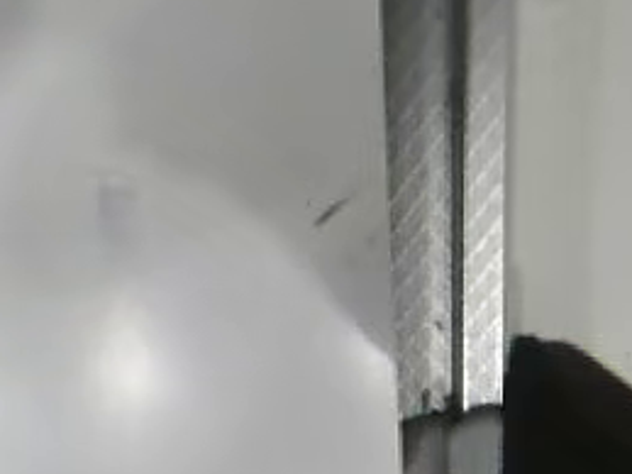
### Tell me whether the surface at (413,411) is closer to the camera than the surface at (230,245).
no

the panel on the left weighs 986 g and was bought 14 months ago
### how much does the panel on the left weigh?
the panel on the left weighs 986 g.

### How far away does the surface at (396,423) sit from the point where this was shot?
145 millimetres

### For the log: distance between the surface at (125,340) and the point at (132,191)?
19 millimetres

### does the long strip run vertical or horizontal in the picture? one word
vertical

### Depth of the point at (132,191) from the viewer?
129 millimetres

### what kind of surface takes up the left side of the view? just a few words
a shiny, pale grey-white surface

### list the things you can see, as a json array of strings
["glossy pale panel", "ridged silver strip", "grey end piece", "small dark mark", "black object"]

